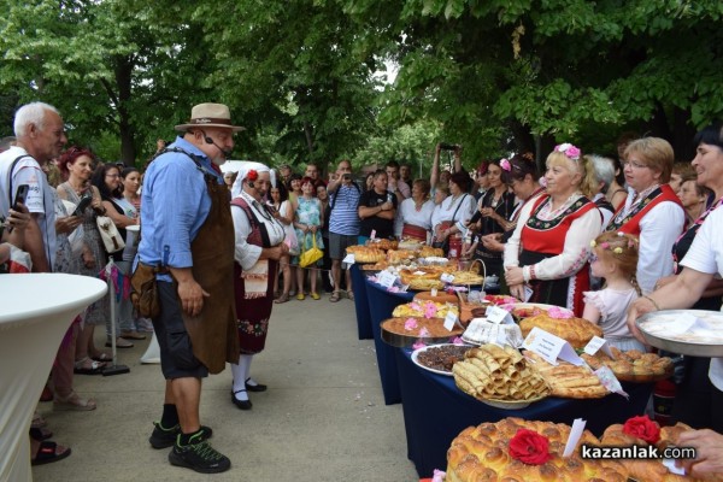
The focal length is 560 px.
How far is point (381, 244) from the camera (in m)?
6.79
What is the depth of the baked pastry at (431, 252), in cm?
614.5
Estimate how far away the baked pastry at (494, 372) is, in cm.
213.9
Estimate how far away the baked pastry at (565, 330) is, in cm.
260.9
